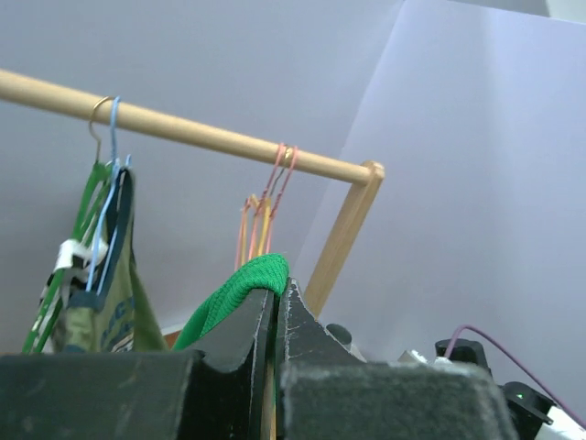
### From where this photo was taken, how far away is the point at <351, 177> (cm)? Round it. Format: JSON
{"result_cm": 52}

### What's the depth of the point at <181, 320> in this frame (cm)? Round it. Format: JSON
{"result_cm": 94}

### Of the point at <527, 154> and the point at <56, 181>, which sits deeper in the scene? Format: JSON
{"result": "point at <527, 154>"}

